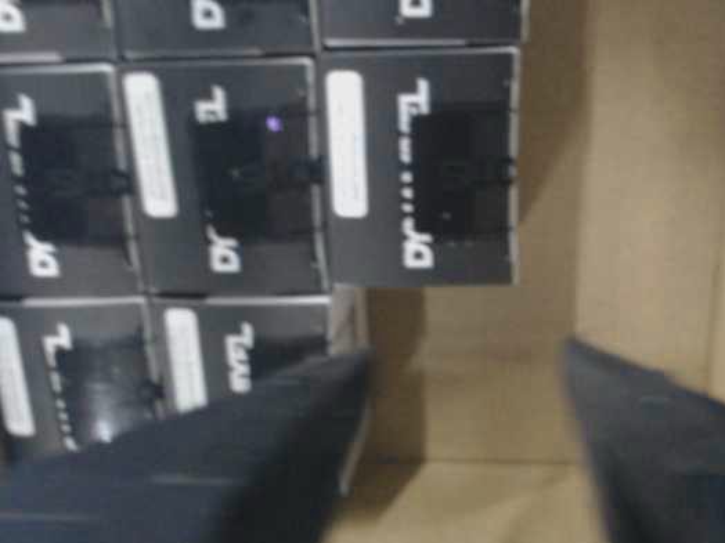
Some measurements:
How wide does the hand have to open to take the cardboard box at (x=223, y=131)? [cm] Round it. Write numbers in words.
five centimetres
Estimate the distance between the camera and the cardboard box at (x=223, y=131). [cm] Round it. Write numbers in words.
twenty-two centimetres
